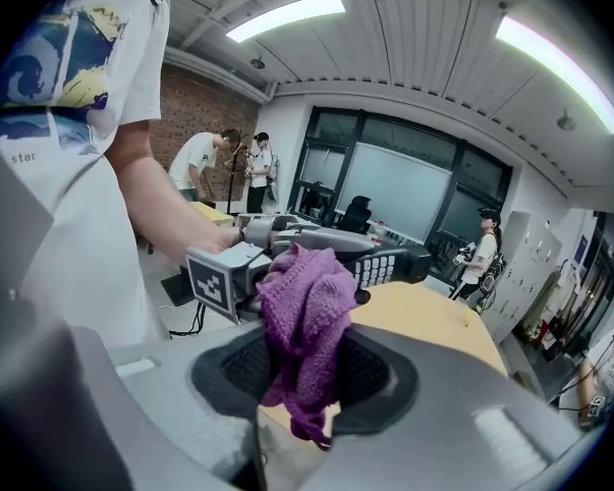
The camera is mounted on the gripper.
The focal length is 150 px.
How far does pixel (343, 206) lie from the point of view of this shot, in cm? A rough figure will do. Estimated at 247 cm.
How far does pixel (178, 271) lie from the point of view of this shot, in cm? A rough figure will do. Estimated at 127 cm.
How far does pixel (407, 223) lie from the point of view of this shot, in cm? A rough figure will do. Estimated at 207 cm.
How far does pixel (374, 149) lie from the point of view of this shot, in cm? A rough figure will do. Estimated at 203 cm.
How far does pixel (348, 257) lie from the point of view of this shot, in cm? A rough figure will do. Estimated at 15 cm.
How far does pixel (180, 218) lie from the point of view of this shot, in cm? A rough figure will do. Estimated at 15 cm.
